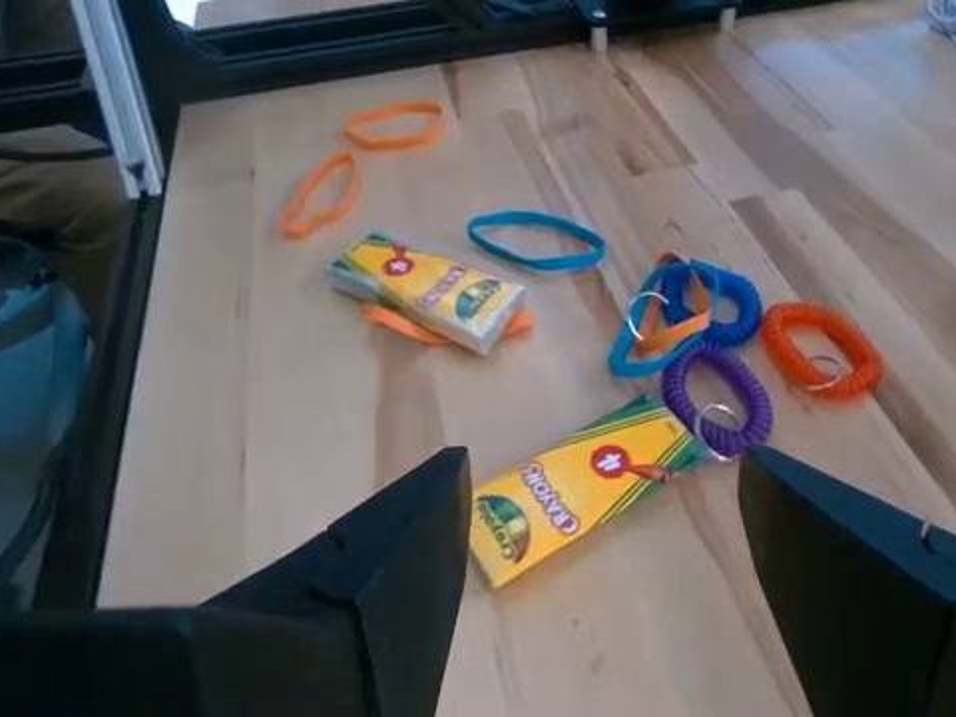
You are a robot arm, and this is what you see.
The small yellow crayon box at x=550, y=498: lateral and vertical shift needed to align the TCP?
(A) left by 1.4 cm, then down by 7.8 cm
(B) left by 1.4 cm, then up by 7.8 cm
A
tcp to the purple coil at x=727, y=441 along the approach axis, how far
(A) 5.6 cm
(B) 8.7 cm
(C) 13.5 cm
C
How far should the hand move laterally to line up with the purple coil at x=727, y=441?
(A) left by 5.7 cm
(B) right by 5.7 cm
B
how far do the fingers have to go forward to get to the small yellow crayon box at x=550, y=498
(A) 22.6 cm
(B) 2.6 cm
(C) 11.0 cm
(D) 5.3 cm
C
